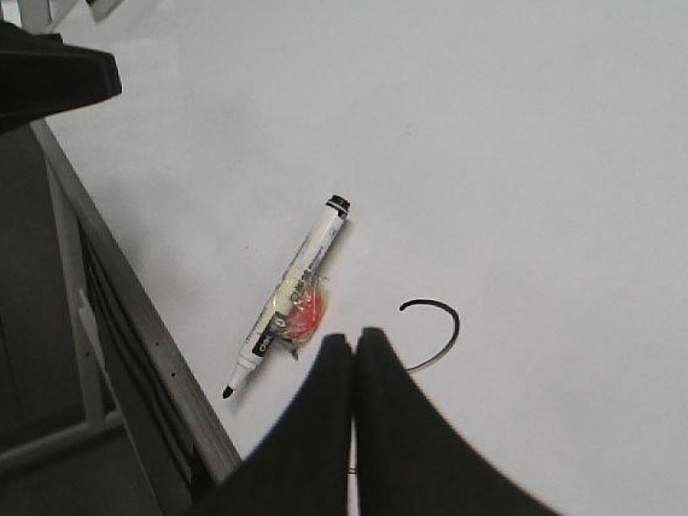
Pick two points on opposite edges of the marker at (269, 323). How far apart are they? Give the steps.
Real size ≈ 13.9 cm
Edges: (226, 398), (342, 198)
Size in pixels = √((342 - 226)² + (398 - 198)²) = 231 px
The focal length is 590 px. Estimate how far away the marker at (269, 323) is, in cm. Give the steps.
Distance = focal length · real size / size in pixels = 590 · 13.9 / 231 = 35.5 cm
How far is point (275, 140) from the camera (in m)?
0.47
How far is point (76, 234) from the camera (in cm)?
106.3
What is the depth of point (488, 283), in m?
0.31
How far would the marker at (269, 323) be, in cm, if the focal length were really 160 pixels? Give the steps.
Distance = focal length · real size / size in pixels = 160 · 13.9 / 231 = 9.6 cm
